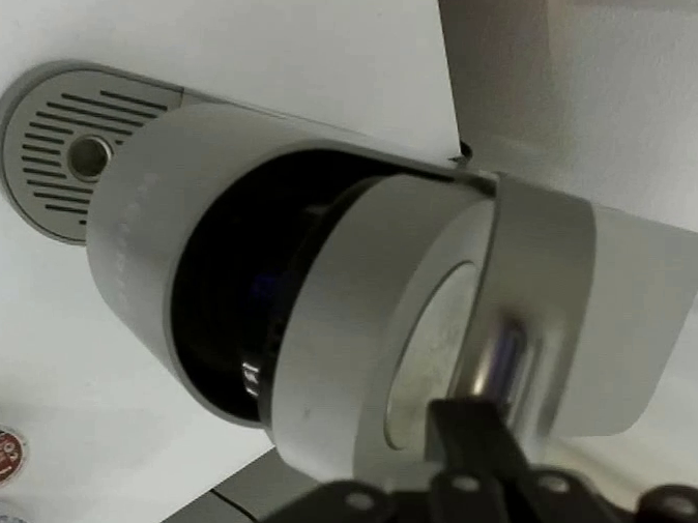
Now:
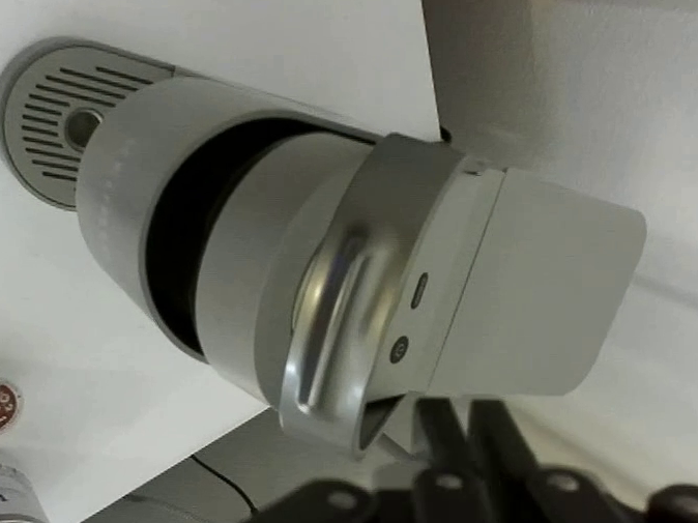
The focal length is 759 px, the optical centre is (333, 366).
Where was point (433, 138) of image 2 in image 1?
[452, 154]
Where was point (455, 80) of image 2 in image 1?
[467, 90]
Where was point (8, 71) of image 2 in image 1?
[6, 99]
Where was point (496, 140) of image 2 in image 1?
[513, 152]
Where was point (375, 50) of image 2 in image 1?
[392, 63]
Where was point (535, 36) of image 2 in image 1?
[553, 44]
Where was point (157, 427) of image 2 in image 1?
[171, 466]
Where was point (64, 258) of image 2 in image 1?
[70, 294]
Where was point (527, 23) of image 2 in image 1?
[544, 30]
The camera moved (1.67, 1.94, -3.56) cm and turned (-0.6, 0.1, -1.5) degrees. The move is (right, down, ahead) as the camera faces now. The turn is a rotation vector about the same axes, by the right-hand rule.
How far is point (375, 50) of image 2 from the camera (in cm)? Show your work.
Same point in image 1: (392, 63)
Lens distortion: small
Corrected for the turn = (392, 63) rotated by (0.6, -0.1, 1.5) degrees = (399, 55)
Disparity in x = 399 - 375 = 24 px
Pixels from centre = 399 - 333 = 66 px
Depth = (focal length × move right - pixels from centre × move ahead) / disparity = (759 × 1.67 - 66 × (-3.56)) / 24 = (1267.53 - (-234.96)) / 24 = 1502.49 / 24 = 62.6 cm
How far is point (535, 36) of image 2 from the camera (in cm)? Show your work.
Same point in image 1: (553, 44)
Lens distortion: small
Corrected for the turn = (553, 44) rotated by (0.6, -0.1, 1.5) degrees = (561, 41)
Disparity in x = 561 - 535 = 26 px
Pixels from centre = 561 - 333 = 228 px
Depth = (focal length × move right - pixels from centre × move ahead) / disparity = (759 × 1.67 - 228 × (-3.56)) / 26 = (1267.53 - (-811.68)) / 26 = 2079.21 / 26 = 80.0 cm
